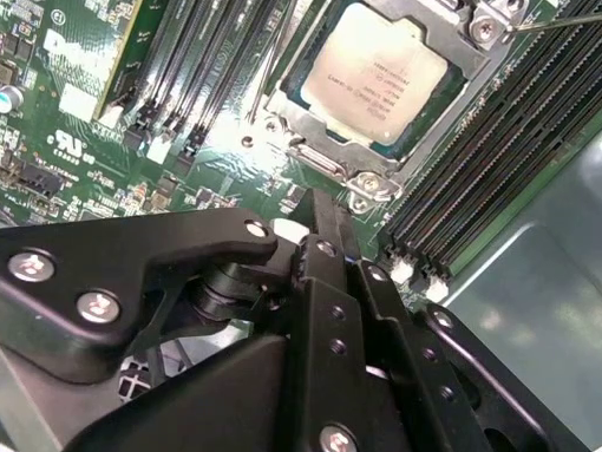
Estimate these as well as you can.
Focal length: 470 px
Camera-to-point at [391, 158] range?
Answer:
7.6 inches.
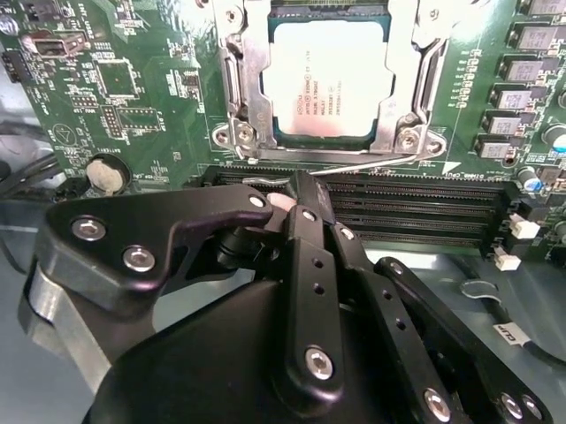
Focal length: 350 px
Camera-to-point at [494, 359] range?
Answer:
3.6 inches.
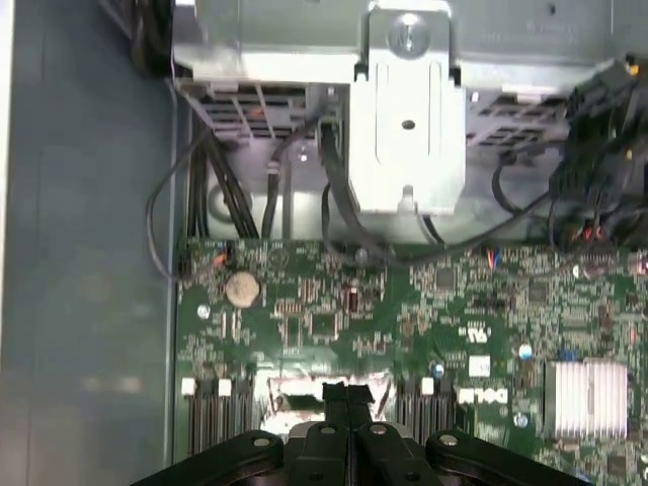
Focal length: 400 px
Camera-to-point at [368, 169] range?
Answer:
6.4 inches.
